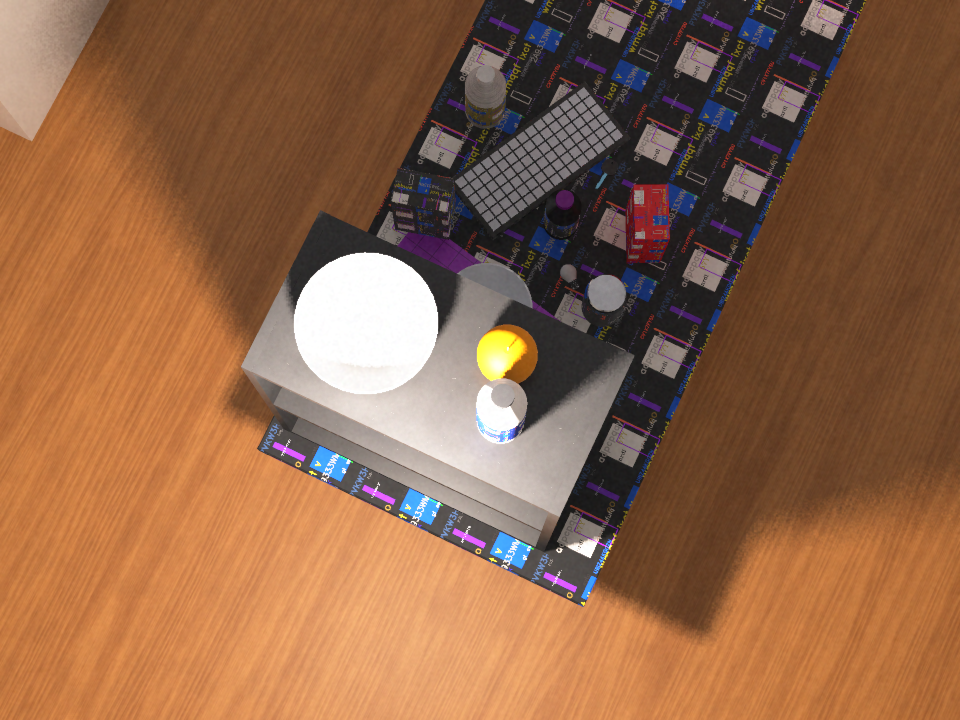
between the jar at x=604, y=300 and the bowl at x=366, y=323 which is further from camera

The jar.

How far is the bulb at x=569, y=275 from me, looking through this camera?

Approx. 10.1 ft.

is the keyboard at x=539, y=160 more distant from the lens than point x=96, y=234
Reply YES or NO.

NO.

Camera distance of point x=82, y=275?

Approx. 12.9 ft.

